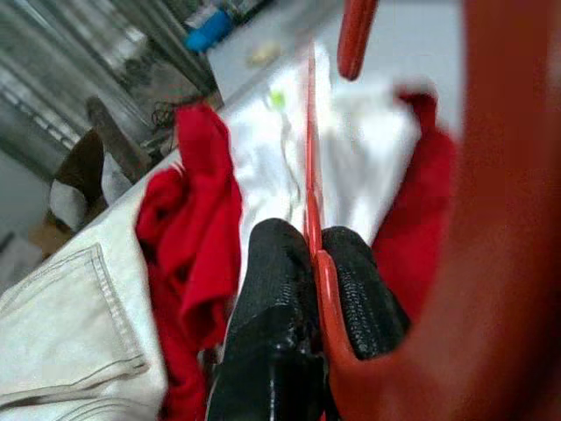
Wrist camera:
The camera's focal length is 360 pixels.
Estimate the distance between the camera and the spot at pixel (442,367). Use centimetres. A rough figure will do.
6
how about the spot at pixel (72,305), is it farther than 40cm from the camera
No
Tell me the distance from the viewpoint to the spot at pixel (336,320). Use centimetres. A rough figure will do.
6
From the camera's viewpoint, is the spot at pixel (389,213) closer in than the spot at pixel (349,314)?
No
Depth of the spot at pixel (19,289) from the viewer? Use centimetres. A rough figure will do.
30
Estimate the real-world distance between the spot at pixel (193,367) and the spot at pixel (389,213). Use centimetres. A rough figure will do.
16
Find the depth of the spot at pixel (193,367). Use centimetres. A rough figure will do.
23
